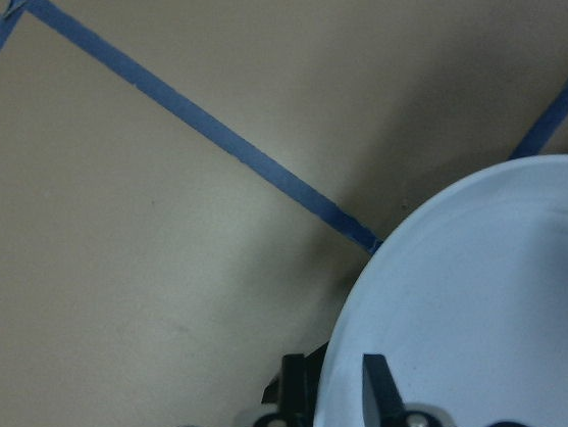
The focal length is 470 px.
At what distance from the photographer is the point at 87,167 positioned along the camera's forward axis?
0.223 m

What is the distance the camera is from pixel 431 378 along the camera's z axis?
200mm

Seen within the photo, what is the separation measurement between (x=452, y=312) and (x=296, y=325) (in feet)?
0.237

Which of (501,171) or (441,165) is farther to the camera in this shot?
(441,165)

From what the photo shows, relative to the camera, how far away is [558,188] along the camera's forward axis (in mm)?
180

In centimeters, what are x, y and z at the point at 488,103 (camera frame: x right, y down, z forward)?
(9.2, -4.9, 20.8)

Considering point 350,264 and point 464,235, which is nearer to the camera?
point 464,235

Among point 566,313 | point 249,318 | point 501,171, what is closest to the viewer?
point 501,171

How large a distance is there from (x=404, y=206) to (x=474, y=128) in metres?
0.047

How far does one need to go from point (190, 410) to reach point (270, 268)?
0.268 feet

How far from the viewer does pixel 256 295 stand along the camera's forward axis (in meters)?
0.225

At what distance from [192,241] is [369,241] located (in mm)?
83

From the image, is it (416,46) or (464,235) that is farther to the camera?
(416,46)

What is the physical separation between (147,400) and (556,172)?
0.688 feet

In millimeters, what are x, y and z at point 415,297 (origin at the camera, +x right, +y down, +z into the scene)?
(54, 34, 192)

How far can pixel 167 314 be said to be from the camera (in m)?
0.229

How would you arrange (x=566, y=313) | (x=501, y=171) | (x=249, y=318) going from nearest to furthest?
(x=501, y=171) → (x=566, y=313) → (x=249, y=318)

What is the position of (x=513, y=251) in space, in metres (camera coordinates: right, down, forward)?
(0.095, 0.016, 0.192)

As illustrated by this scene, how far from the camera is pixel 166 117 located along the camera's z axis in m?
0.218

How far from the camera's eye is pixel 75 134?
0.222 m

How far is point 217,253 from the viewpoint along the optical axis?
22.4 cm

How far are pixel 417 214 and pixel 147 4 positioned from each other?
0.150m

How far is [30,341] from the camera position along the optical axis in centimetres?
23.5
